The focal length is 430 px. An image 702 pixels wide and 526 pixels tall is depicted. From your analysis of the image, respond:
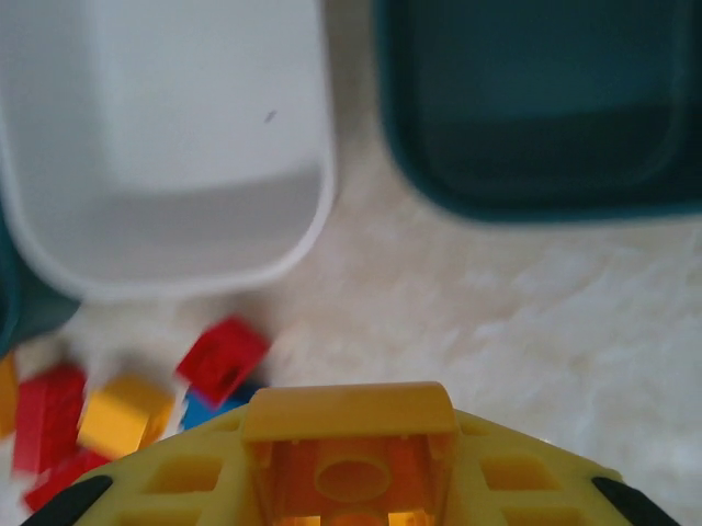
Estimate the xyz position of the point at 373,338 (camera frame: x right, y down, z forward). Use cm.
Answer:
(1.3, 4.2, 25.7)

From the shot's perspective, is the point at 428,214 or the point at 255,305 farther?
the point at 255,305

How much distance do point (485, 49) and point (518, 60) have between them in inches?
0.72

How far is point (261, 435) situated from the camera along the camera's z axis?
2.51 inches

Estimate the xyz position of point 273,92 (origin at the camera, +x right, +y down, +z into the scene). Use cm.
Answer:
(-4.4, -10.1, 24.7)

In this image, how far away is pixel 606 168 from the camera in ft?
0.73

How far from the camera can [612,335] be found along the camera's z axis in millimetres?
237

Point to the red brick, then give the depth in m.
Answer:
[222,359], 0.229 m

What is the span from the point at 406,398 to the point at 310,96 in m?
0.21

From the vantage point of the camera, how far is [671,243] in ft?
0.75

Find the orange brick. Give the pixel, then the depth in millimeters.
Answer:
[351,472], 73 millimeters

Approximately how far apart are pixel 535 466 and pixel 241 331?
210mm

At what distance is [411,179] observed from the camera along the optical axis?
180 millimetres

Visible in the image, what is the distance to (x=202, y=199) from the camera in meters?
0.26

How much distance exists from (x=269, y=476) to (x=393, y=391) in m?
0.02

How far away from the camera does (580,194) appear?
0.22 meters

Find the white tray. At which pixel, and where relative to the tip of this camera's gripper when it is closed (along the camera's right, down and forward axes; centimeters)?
(166, 144), offset (-11.3, -11.0, 16.6)

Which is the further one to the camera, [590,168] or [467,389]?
[467,389]

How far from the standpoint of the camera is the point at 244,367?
227 mm
